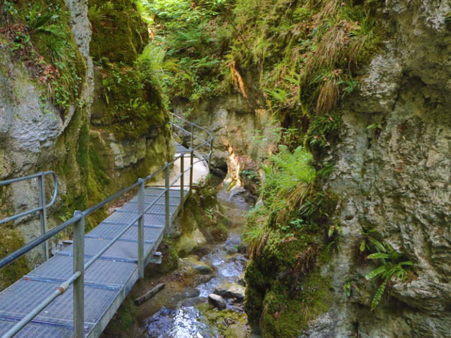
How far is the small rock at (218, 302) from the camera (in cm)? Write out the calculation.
Edges: (208, 296), (226, 305)
Physical size ≈ 35.2 cm
Apparent size = sqrt((226 - 208)^2 + (305 - 296)^2) = 20 px
Focal length ≈ 320 px
Depth = focal length * physical size / apparent size = 320 * 35.2 / 20 = 563.2 cm
